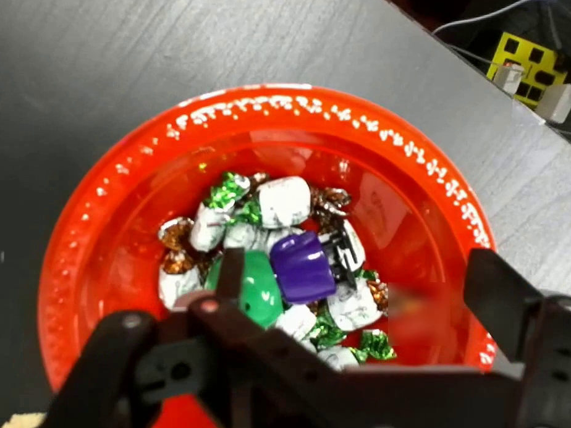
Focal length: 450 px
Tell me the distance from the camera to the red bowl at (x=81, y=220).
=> 15.5 cm.
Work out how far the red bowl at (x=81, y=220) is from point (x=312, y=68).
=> 11.9 cm.
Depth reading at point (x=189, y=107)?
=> 15.3 cm.
